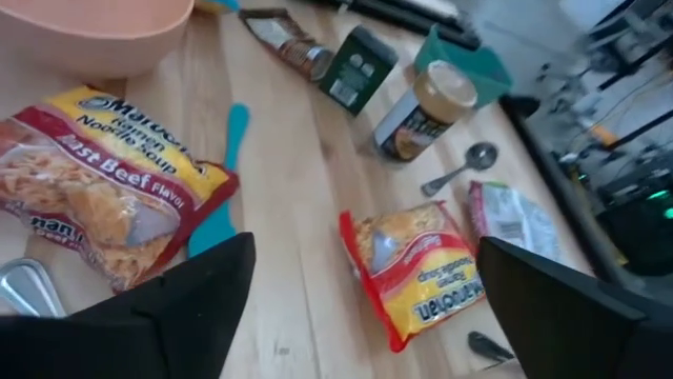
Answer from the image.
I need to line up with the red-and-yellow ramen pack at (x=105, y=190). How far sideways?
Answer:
Roughly 14.0 centimeters left.
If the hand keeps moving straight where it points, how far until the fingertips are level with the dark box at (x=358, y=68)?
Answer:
Approx. 29.6 centimeters.
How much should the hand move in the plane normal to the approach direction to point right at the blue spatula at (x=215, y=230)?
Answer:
The gripper should go 10.2 centimeters left and 6.2 centimeters down.
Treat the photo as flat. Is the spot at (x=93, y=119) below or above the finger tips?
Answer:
The spot at (x=93, y=119) appears above the finger tips in the photo.
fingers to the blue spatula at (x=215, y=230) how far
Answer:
17.8 centimeters from the fingertips.
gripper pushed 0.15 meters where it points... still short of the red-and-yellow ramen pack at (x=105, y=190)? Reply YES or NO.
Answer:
NO
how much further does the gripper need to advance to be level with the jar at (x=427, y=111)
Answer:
Something like 23.6 centimeters.
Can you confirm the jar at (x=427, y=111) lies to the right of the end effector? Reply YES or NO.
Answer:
YES
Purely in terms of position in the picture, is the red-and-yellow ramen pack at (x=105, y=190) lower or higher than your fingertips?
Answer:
The red-and-yellow ramen pack at (x=105, y=190) is higher in the picture.
